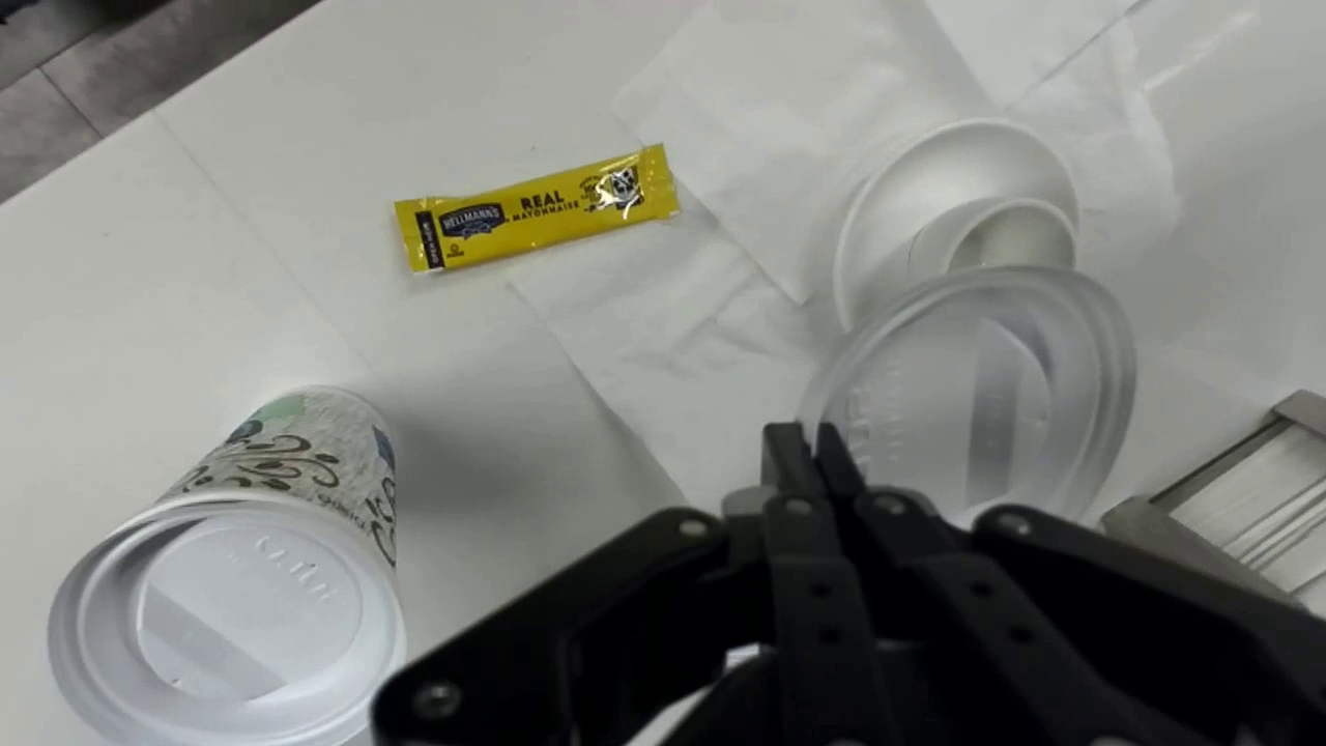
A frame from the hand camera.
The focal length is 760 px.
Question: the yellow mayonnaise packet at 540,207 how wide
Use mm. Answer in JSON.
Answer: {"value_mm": 27}

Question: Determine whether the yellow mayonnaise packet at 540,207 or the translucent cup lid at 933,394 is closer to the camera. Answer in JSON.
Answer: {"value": "translucent cup lid"}

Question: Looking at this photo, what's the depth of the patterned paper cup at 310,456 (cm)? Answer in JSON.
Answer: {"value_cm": 25.0}

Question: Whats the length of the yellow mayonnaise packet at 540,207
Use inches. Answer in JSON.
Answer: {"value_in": 4.4}

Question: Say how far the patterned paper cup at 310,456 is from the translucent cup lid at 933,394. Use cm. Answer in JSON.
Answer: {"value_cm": 19.5}

